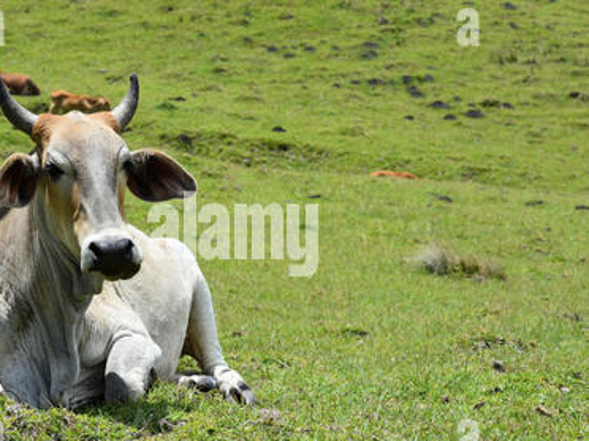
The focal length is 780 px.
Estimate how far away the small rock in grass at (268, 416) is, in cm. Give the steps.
Edges: (258, 416), (281, 416)
Actual span ≈ 14.8 cm
Apparent span = 281 − 258 = 23 px
Depth = focal length × actual span ÷ apparent span = 780 × 14.8 ÷ 23 = 501.9 cm
